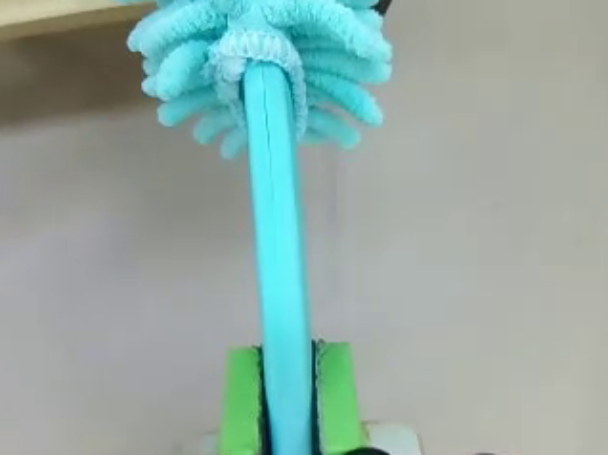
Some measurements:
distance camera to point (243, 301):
43.4 cm
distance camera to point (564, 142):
49.2 cm
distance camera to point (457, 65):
49.0 cm
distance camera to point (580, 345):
46.5 cm
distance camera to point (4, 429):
39.4 cm
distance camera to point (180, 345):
42.3 cm
